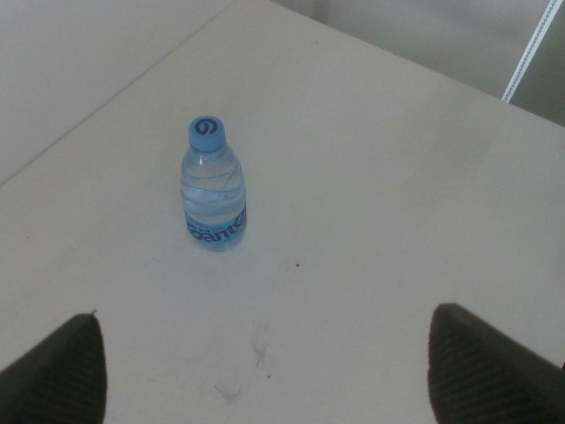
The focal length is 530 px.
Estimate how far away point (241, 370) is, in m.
0.507
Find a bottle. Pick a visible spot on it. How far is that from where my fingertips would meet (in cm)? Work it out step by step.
Where the fingertips would meet: at (270, 342), depth ≈ 11.9 cm
Bottle: at (213, 186), depth ≈ 48.5 cm
Ahead = object depth - fingertip depth = 48.5 - 11.9 = 36.6 cm
Right of the fingertips ≈ -4.1 cm
Down from the fingertips ≈ -5.4 cm
Total distance = √(ahead² + right² + down²) = √(36.6² + (-4.1)² + (-5.4)²) = 37.2 cm
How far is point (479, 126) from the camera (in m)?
0.678
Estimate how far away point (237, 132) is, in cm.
68.3
